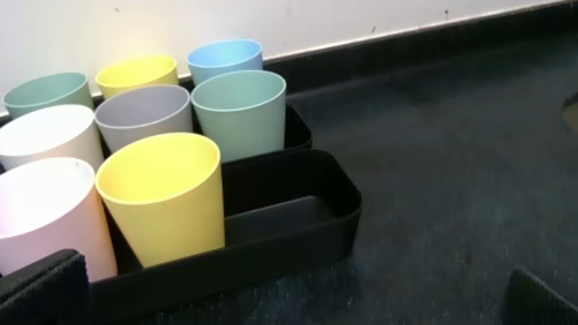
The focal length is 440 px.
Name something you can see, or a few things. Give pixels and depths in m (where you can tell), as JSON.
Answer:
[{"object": "blue cup", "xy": [224, 53], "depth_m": 0.434}, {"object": "green cup", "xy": [239, 109]}, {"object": "tray", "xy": [309, 224]}]

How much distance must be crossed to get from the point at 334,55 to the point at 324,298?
12.07 inches

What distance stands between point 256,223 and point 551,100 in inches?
13.30

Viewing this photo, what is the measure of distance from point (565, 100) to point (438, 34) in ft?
0.515

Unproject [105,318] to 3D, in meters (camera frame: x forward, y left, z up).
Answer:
(0.267, 0.113, -0.097)

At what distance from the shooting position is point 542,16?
0.568 meters

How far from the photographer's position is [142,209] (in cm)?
23.3

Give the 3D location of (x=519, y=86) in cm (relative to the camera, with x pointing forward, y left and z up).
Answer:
(48.9, -25.4, 8.4)

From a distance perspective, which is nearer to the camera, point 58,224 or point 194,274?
point 58,224

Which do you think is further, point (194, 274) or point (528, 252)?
point (528, 252)

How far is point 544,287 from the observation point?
80 mm

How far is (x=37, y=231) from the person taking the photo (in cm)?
22.5

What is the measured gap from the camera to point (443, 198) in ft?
1.135

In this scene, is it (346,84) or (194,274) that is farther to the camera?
(346,84)

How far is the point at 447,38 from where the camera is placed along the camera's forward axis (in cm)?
53.8

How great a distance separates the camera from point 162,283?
0.864 ft

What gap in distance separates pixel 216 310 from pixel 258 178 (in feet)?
0.338

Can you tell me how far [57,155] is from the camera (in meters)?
0.307
